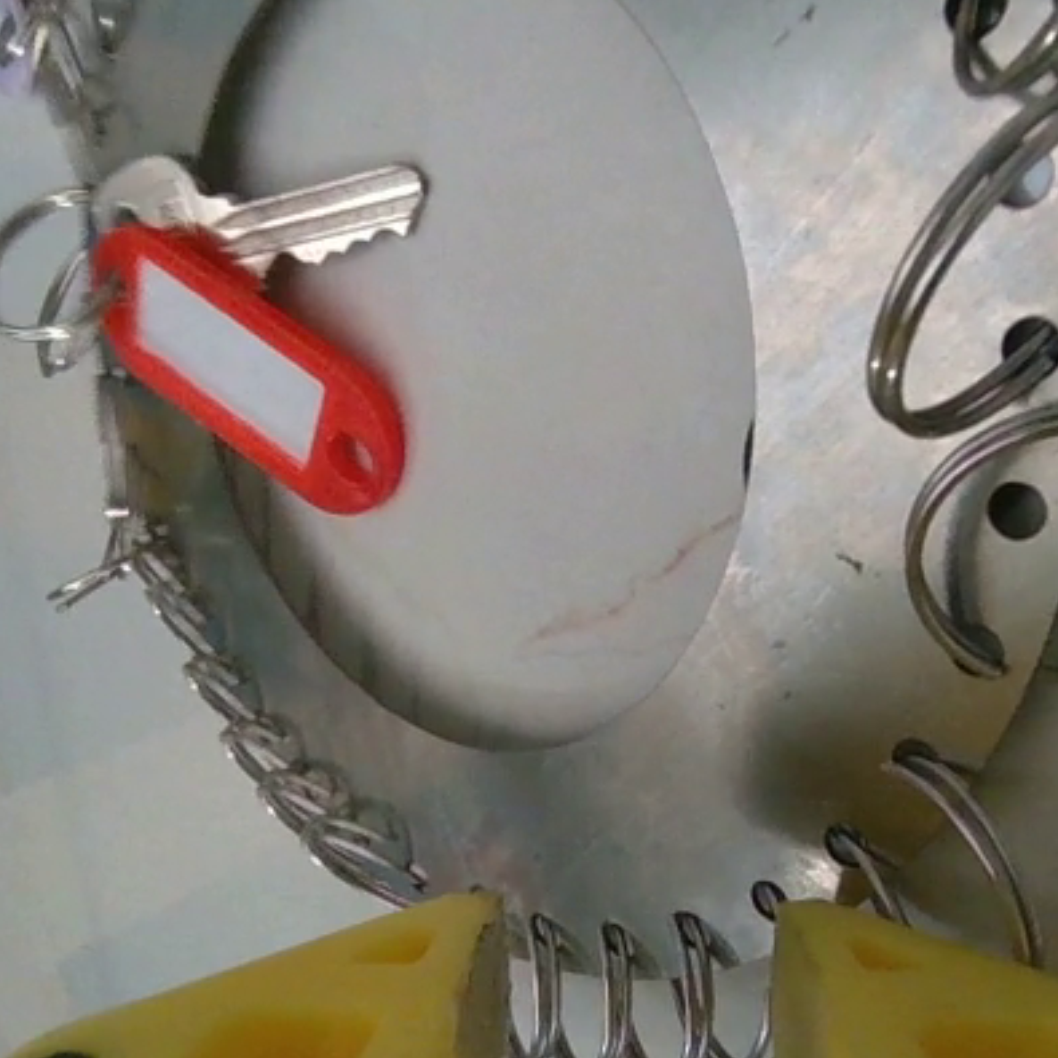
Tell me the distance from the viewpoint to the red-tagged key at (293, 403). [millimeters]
128 mm.
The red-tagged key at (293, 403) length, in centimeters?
5.0 cm.
